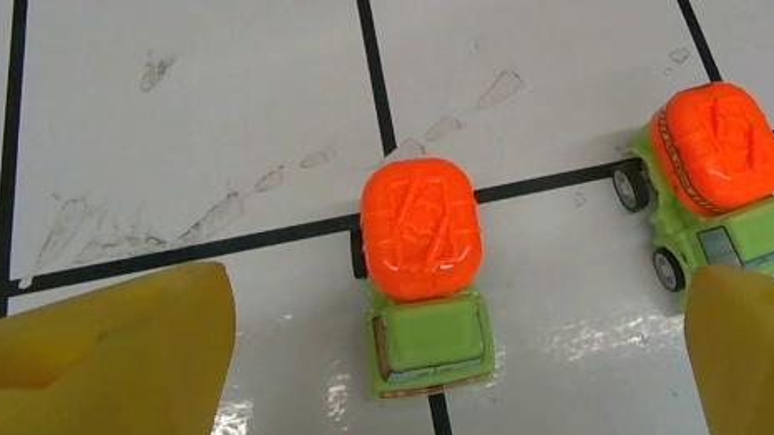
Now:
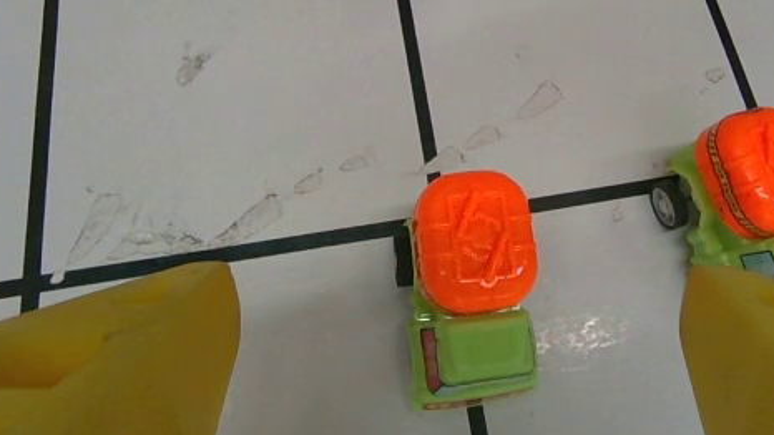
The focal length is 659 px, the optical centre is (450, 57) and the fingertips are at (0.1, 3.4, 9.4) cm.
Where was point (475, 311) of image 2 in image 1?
[417, 297]
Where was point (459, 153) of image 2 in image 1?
[419, 145]
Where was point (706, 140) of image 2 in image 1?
[658, 118]
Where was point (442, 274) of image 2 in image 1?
[384, 261]
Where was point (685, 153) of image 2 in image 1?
[641, 134]
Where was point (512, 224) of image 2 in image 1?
[454, 209]
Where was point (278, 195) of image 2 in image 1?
[239, 193]
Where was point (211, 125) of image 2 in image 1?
[174, 128]
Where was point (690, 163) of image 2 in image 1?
[645, 143]
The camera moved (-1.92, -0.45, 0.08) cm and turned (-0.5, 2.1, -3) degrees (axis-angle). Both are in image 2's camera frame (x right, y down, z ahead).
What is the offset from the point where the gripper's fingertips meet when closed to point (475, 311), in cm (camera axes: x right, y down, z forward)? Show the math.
Match in image 1: (417, 297)
Lens distortion: small
Corrected for the turn = (417, 297) rotated by (0.5, -2.1, 3) degrees = (381, 288)
Shift in x = 381 - 475 = -94 px
Pixels from centre = 381 - 450 = -69 px
Depth = (focal length · move right - pixels from centre · move ahead) / shift = (659 · (-1.92) - (-69) · 0.08) / (-94) = (-1265.28 - (-5.52)) / (-94) = -1259.76 / (-94) = 13.4 cm
Right of the camera = (x - centre x) · depth / focal length = (475 - 450) · 13.4 / 659 = 0.5 cm
Down from the camera = (y - centre y) · depth / focal length = (311 - 57) · 13.4 / 659 = 5.2 cm
Offset = (right, down, depth) - fingertips = (0.5, 5.2, 13.4) - (0.1, 3.4, 9.4) = (0.4, 1.8, 4.0) cm
Between the fingers? no
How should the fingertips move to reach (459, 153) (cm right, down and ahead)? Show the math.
Match in image 1: (419, 145)
Lens distortion: small
Corrected for the turn = (419, 145) rotated by (0.5, -2.1, 3) degrees = (390, 137)
Shift in x = 390 - 459 = -69 px
Pixels from centre = 390 - 450 = -60 px
Depth = (focal length · move right - pixels from centre · move ahead) / shift = (659 · (-1.92) - (-60) · 0.08) / (-69) = (-1265.28 - (-4.8)) / (-69) = -1260.48 / (-69) = 18.3 cm
Right of the camera = (x - centre x) · depth / focal length = (459 - 450) · 18.3 / 659 = 0.2 cm
Down from the camera = (y - centre y) · depth / focal length = (153 - 57) · 18.3 / 659 = 2.7 cm
Offset = (right, down, depth) - fingertips = (0.2, 2.7, 18.3) - (0.1, 3.4, 9.4) = (0.1, -0.7, 8.9) cm
Between the fingers? no
